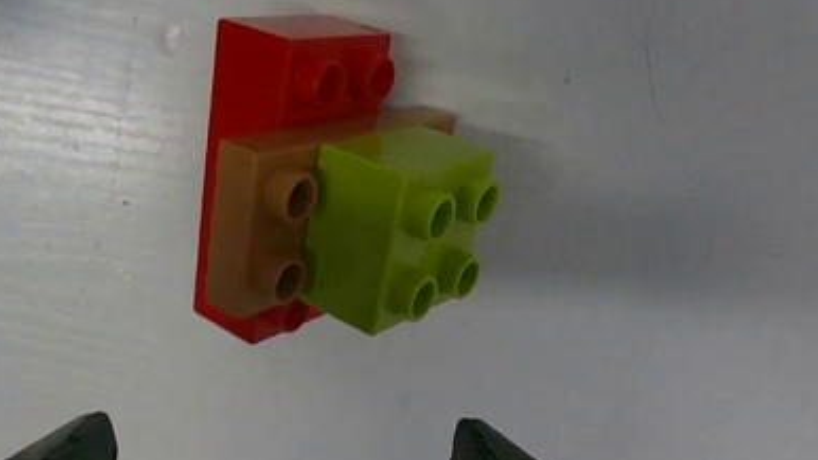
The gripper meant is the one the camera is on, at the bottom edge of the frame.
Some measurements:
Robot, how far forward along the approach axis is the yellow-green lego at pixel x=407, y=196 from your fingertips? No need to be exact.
It's 3 cm.
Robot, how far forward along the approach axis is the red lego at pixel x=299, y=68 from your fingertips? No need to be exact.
It's 5 cm.
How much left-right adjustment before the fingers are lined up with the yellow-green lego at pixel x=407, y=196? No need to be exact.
Looks like 2 cm right.
